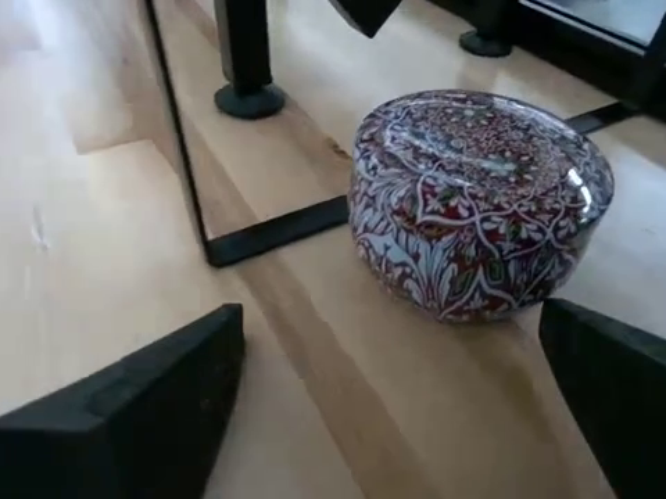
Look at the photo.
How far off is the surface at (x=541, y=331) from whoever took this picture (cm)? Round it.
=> 10
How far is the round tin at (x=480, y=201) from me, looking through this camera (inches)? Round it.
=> 3
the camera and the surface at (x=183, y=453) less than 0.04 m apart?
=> No
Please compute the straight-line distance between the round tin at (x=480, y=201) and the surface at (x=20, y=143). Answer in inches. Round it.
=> 6
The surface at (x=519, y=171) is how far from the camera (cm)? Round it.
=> 10
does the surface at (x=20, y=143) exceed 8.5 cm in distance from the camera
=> Yes
